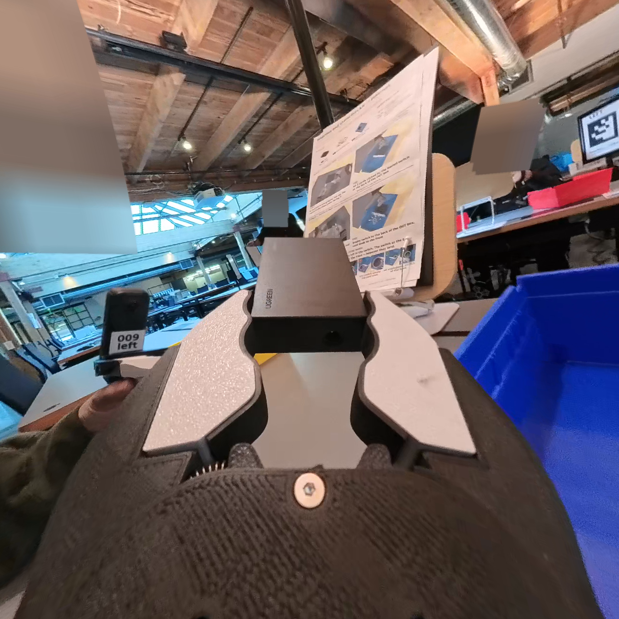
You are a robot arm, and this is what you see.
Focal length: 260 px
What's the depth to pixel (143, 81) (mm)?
approximately 3109 mm

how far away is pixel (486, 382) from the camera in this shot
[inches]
approximately 8.1 in

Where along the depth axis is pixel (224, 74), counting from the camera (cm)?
approximately 285.2 cm

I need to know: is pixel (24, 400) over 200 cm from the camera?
no

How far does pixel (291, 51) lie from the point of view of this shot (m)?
approximately 3.180 m

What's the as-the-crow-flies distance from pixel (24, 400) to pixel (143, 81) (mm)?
approximately 3831 mm

